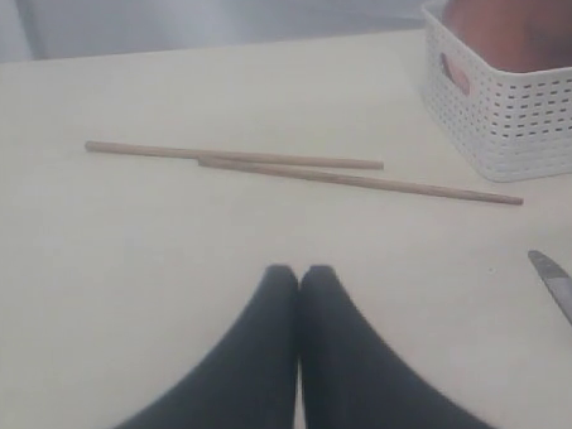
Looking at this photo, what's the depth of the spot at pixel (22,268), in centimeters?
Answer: 40.4 centimeters.
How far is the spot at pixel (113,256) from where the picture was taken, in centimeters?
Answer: 40.7 centimeters.
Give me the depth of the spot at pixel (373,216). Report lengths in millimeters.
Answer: 426 millimeters.
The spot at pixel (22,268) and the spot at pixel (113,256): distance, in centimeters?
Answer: 5.6 centimeters.
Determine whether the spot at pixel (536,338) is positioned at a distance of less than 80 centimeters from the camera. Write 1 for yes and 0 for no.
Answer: 1
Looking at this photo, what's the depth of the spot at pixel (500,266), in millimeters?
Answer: 381 millimeters.
